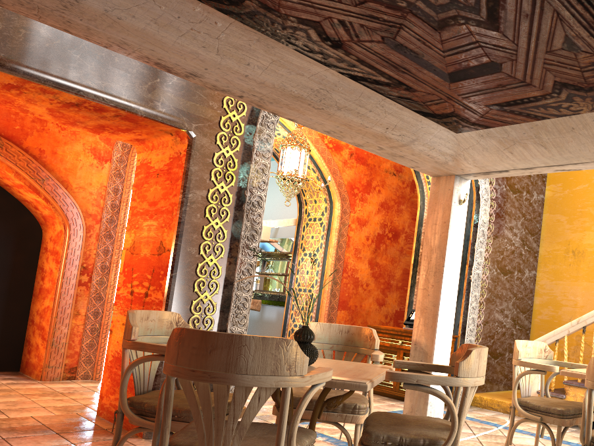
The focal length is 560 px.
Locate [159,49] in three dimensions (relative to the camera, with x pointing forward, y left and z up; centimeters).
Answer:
(301, 64, 82)

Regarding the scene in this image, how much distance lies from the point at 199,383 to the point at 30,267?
676 centimetres

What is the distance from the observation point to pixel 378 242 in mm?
11275

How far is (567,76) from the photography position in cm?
259

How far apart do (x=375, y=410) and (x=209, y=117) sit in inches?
161

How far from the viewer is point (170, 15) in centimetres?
275

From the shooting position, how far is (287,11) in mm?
2575

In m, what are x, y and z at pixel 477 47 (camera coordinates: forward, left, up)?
(2.51, -0.80, 0.80)

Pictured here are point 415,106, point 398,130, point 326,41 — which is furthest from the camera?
point 398,130

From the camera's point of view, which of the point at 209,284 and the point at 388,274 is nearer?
the point at 209,284

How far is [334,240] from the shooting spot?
1053 centimetres

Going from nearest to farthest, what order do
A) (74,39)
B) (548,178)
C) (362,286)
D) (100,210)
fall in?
(74,39), (100,210), (548,178), (362,286)

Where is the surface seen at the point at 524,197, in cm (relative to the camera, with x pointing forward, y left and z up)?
(890, -375, 45)

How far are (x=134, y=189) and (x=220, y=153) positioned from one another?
1163 mm

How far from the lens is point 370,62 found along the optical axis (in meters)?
2.90

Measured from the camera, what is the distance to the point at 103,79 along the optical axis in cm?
507

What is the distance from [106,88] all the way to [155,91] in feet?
1.28

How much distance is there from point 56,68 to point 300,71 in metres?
2.52

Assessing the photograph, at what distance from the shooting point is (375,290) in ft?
36.8

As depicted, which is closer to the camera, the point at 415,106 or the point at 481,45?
the point at 481,45

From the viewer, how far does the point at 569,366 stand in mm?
4715

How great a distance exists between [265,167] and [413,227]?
6.76 m

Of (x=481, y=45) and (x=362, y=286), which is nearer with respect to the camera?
(x=481, y=45)
